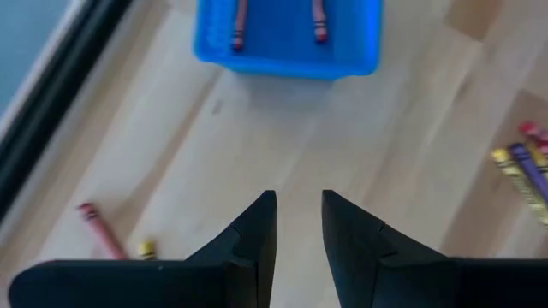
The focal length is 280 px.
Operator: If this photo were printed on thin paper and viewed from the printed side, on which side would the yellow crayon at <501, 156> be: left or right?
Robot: Right.
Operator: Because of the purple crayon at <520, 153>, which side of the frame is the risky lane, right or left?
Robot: Right.
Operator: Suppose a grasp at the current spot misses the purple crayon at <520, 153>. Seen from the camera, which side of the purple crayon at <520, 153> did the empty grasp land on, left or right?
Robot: Left.
